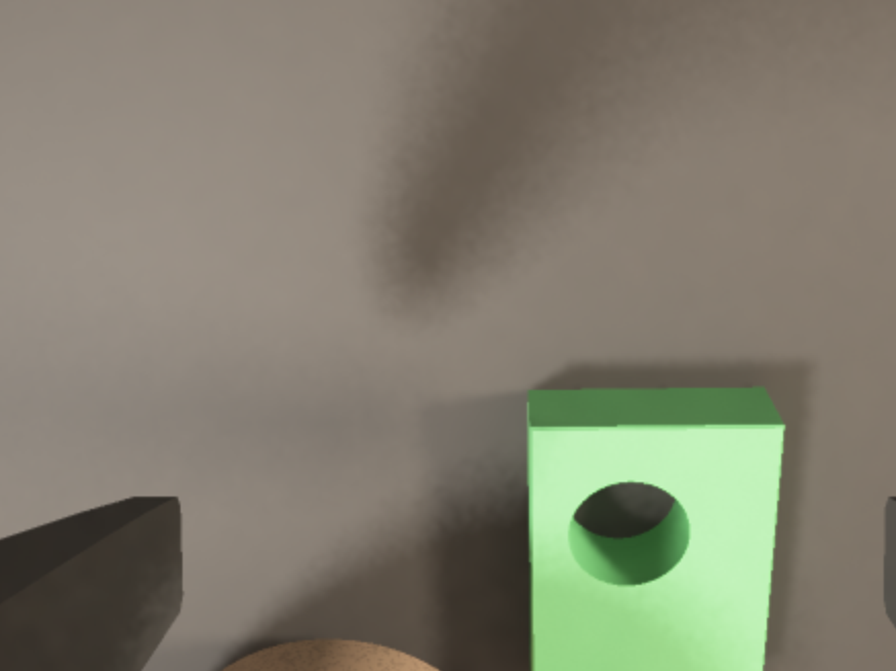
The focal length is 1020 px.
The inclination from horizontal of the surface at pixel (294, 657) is 77°.
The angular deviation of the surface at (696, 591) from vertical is 90°.
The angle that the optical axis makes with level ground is 66°.
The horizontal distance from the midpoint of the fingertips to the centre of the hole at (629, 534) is 3.1 cm.
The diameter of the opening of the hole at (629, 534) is 2.3 cm.
